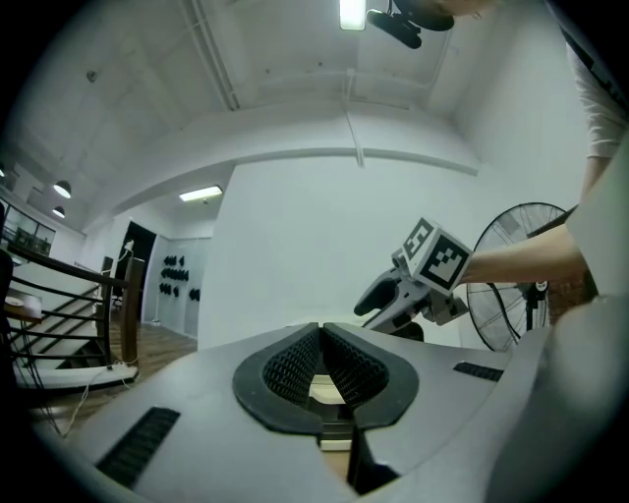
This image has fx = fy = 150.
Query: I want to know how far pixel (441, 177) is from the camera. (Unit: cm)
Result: About 93.9 cm.
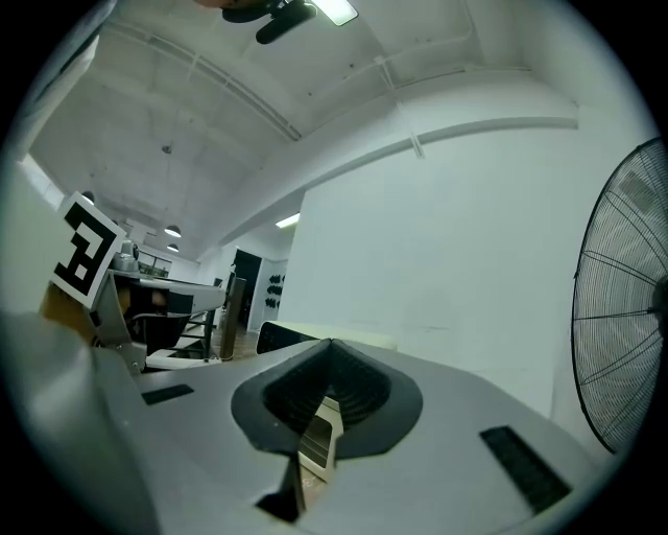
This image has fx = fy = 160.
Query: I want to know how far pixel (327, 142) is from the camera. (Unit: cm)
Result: About 140.1 cm.
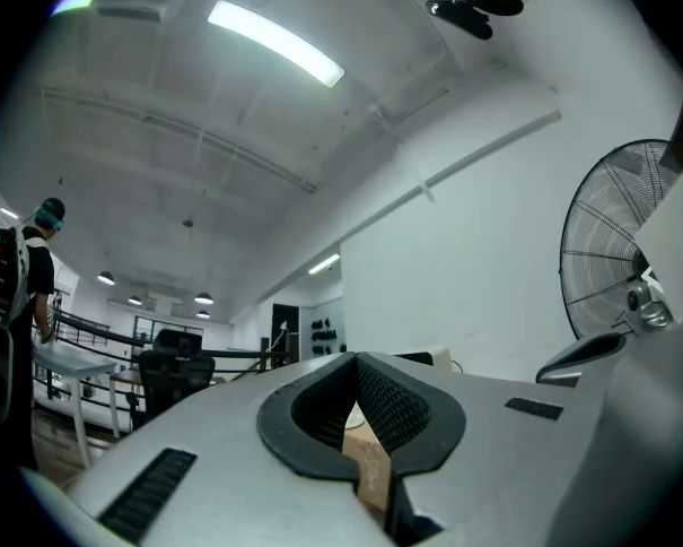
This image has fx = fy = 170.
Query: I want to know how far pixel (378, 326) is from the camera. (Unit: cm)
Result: About 122.8 cm.
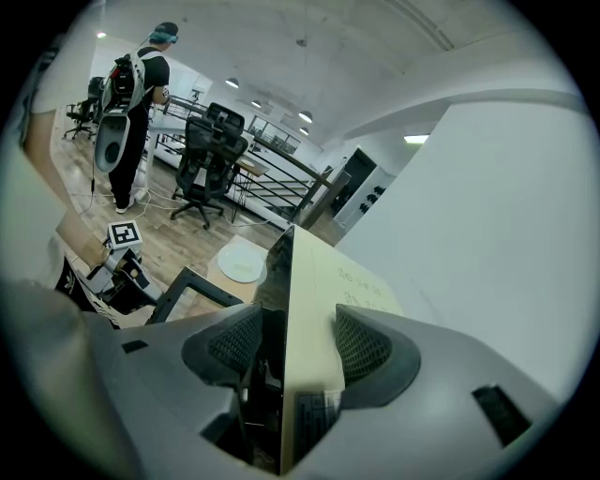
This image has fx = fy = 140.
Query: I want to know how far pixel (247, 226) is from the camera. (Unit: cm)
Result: About 171.8 cm.
